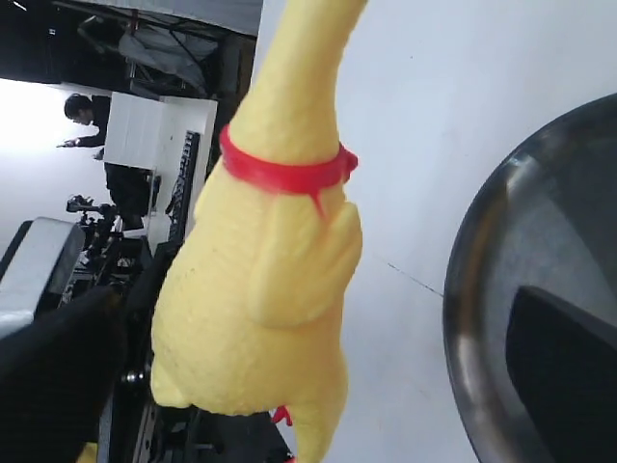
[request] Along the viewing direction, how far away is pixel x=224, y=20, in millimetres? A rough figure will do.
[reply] About 2657 millimeters from the camera.
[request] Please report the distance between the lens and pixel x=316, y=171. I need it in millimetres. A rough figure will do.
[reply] I'd estimate 129 millimeters.
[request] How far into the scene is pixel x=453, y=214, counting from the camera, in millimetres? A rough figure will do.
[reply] I'd say 397 millimeters.
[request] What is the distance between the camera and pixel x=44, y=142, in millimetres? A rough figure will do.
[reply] Estimated at 3905 millimeters.
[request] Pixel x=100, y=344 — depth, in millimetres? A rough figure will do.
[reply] It's 110 millimeters away.
